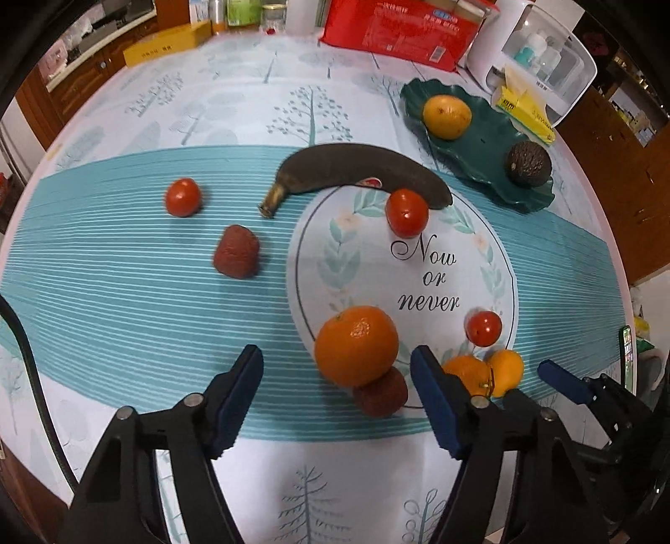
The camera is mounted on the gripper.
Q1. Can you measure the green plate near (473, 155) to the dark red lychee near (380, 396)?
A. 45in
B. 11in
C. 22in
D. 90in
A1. B

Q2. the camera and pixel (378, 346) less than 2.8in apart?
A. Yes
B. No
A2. B

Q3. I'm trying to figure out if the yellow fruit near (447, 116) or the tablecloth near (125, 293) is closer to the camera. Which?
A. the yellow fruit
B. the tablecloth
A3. B

